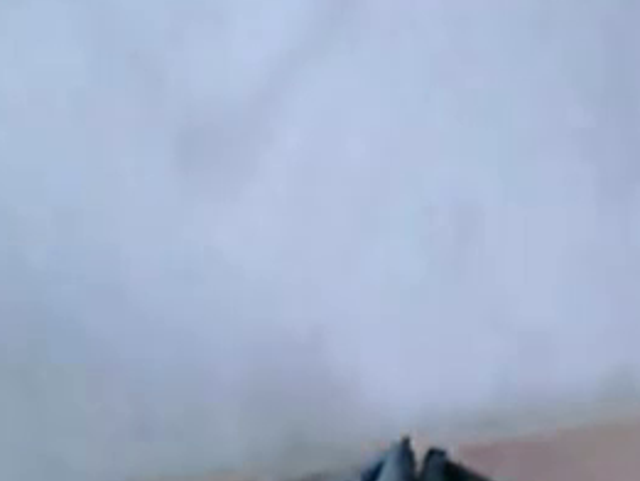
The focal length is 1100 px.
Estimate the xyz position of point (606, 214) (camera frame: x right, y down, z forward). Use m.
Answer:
(0.035, -0.003, 0.131)

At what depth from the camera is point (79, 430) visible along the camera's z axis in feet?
0.418

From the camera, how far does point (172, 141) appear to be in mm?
128

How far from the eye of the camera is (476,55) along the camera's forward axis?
13.0 cm

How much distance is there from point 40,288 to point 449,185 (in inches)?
1.85

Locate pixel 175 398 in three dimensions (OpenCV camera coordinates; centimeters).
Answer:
(-1.6, 1.8, 12.8)

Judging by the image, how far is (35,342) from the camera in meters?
0.127

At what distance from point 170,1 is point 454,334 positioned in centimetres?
5.0

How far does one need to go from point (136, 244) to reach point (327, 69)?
29 mm

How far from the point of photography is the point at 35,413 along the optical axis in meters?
0.127

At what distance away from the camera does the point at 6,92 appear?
12.8 cm

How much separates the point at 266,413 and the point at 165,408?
0.011 meters

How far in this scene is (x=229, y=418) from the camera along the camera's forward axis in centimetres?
12.8

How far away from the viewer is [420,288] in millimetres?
130

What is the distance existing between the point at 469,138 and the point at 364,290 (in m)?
0.022

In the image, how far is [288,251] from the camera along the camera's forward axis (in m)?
0.129

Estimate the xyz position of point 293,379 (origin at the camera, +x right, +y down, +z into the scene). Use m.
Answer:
(-0.003, 0.016, 0.129)
